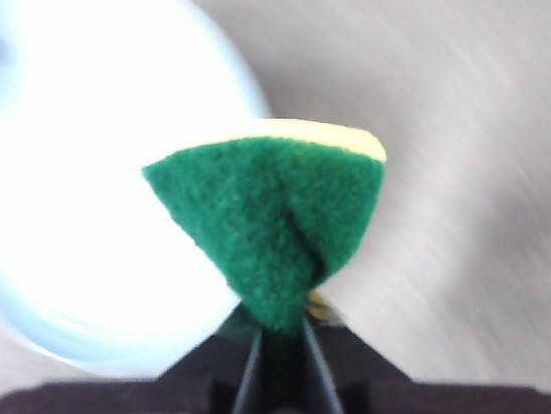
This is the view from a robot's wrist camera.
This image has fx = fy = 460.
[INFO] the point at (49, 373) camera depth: 29.9 centimeters
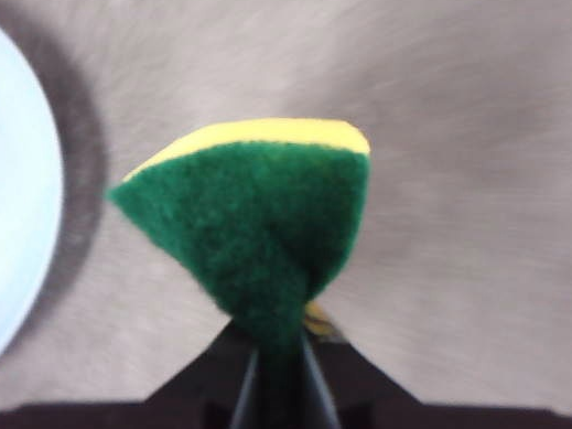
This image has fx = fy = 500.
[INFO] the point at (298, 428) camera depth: 10.2 centimeters
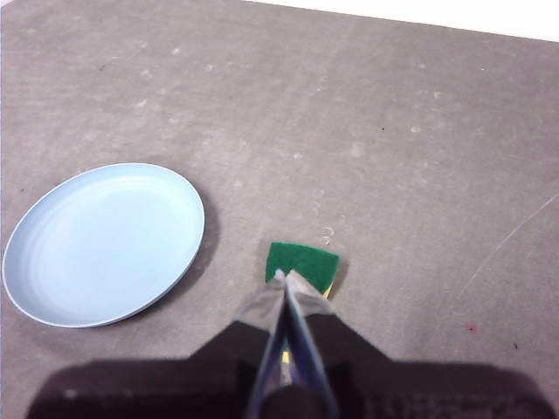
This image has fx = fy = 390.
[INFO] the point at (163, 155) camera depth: 51.0 centimeters
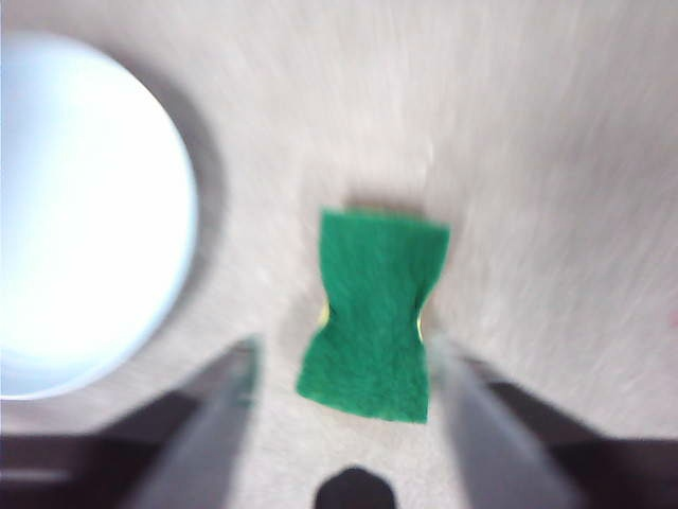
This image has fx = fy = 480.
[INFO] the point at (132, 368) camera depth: 28.3 centimeters
